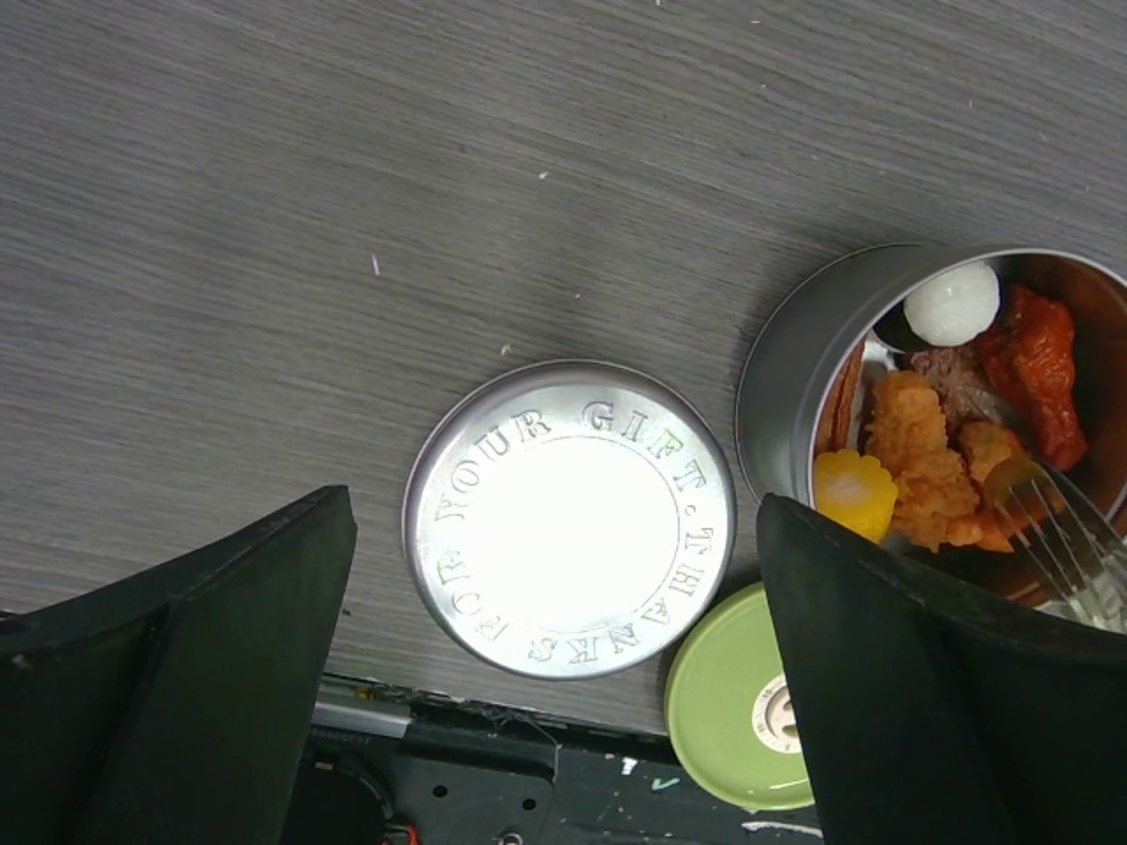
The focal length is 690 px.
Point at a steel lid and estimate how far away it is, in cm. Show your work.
Position in the image: (569, 506)
Opposite edges: (404, 519), (735, 519)
Size in the image = 735 − 404 = 331 px
True size ≈ 13.1 cm
Depth = focal length × true size / size in the image = 690 × 13.1 / 331 = 27.3 cm
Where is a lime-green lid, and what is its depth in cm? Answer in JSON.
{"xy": [729, 713], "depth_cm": 30.1}
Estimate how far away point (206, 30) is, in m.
0.224
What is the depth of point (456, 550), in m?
0.264
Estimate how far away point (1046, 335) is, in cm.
25.2
